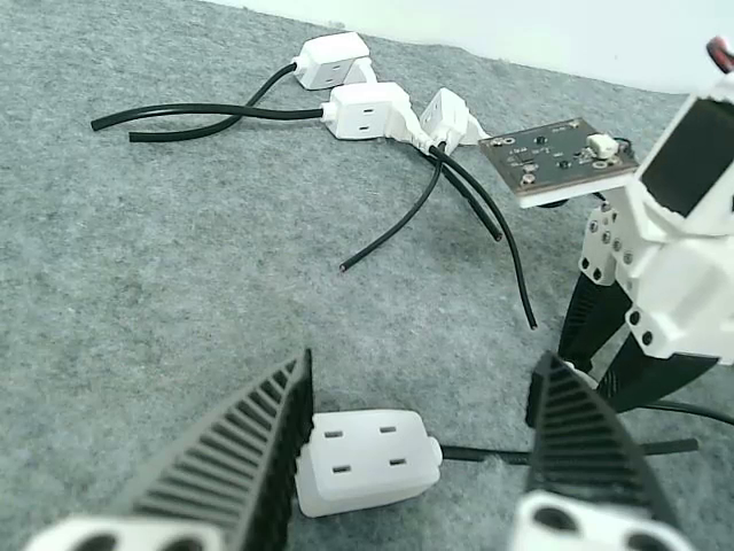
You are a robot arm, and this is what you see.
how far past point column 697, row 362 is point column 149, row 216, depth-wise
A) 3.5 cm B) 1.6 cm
A)
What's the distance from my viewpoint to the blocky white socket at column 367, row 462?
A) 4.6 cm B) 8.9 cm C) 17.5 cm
C)
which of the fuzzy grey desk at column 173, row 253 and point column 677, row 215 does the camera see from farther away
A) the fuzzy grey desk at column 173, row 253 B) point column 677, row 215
A)
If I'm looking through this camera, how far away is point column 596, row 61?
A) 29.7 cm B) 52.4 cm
B)
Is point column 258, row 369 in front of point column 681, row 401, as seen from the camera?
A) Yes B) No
A)
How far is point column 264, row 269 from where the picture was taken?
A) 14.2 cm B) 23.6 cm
B)
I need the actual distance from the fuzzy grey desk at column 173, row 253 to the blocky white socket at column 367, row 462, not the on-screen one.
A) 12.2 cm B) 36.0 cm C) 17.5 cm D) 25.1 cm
A)
